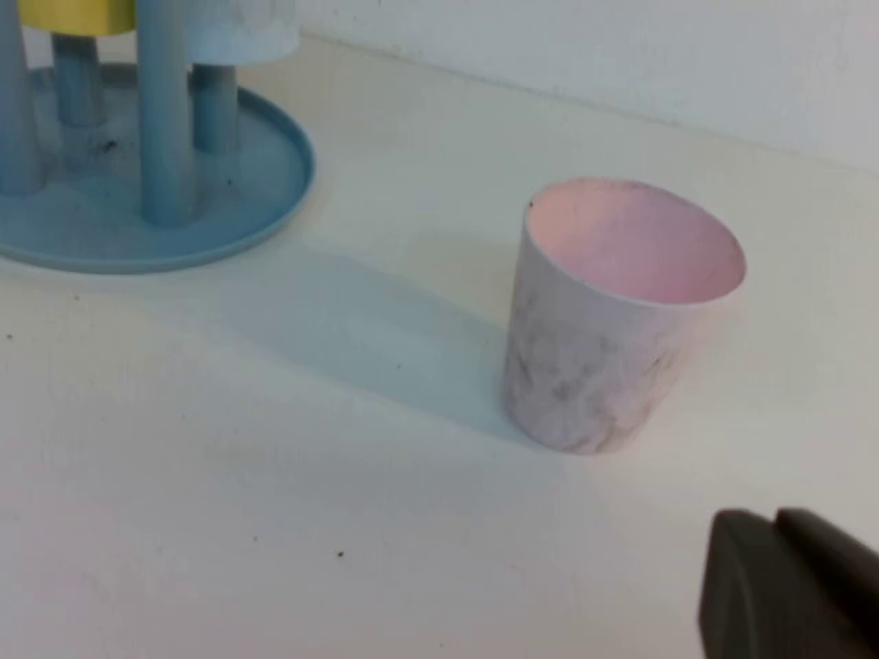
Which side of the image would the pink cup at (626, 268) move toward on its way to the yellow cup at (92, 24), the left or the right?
left
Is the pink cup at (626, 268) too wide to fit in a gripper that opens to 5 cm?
yes
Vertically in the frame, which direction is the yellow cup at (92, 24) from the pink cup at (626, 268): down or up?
up
